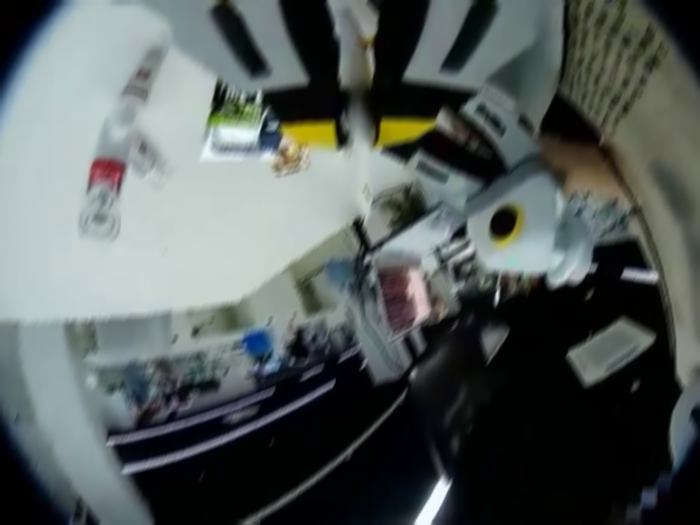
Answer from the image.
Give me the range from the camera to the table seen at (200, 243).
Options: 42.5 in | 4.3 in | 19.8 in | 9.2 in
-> 19.8 in
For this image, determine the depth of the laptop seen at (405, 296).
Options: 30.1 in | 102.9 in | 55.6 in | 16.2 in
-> 30.1 in
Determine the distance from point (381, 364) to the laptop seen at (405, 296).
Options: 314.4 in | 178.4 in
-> 178.4 in
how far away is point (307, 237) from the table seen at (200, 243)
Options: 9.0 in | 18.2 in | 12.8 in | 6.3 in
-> 12.8 in
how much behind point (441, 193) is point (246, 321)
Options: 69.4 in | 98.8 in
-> 98.8 in
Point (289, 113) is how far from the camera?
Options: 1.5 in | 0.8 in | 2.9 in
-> 2.9 in
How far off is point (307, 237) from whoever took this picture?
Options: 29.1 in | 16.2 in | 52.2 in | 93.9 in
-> 29.1 in
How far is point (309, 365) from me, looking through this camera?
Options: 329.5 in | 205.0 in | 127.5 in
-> 205.0 in
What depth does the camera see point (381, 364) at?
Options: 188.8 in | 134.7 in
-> 188.8 in
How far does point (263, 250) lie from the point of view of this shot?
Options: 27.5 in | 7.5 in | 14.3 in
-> 27.5 in
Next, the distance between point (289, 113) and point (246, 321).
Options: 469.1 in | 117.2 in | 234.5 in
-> 117.2 in
